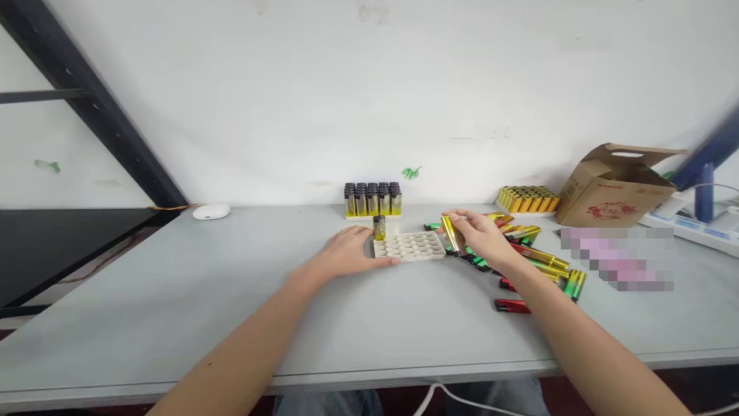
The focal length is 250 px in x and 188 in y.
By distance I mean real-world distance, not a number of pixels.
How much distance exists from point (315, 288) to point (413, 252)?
0.170m

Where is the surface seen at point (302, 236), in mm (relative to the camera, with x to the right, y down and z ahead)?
(-137, 79, 551)

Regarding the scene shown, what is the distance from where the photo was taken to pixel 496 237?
30.8cm

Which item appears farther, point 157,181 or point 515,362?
point 157,181

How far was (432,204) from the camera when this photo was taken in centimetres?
59.6

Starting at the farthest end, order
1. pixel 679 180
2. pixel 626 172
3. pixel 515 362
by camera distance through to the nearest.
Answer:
pixel 679 180
pixel 626 172
pixel 515 362

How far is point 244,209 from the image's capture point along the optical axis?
0.594m

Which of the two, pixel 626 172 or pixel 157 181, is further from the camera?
pixel 157 181

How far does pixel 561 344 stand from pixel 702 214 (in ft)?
2.034

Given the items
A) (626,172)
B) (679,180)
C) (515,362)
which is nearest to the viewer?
(515,362)

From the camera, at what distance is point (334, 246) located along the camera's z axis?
0.384 m

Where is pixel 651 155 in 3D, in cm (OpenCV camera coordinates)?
(51.5, -12.6, 38.1)

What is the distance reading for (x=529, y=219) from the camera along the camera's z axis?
0.489 metres

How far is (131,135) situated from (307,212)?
0.355 metres

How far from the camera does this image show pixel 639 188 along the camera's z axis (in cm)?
37.0

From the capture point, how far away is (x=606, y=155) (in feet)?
1.365

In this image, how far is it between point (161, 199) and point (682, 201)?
3.550 ft

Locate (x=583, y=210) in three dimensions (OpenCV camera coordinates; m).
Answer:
(0.428, 0.008, 0.440)

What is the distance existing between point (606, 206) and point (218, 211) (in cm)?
76.8

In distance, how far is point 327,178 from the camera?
536 mm

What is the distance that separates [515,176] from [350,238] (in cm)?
41.5

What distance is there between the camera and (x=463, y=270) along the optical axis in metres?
0.378

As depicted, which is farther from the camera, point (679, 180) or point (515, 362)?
point (679, 180)
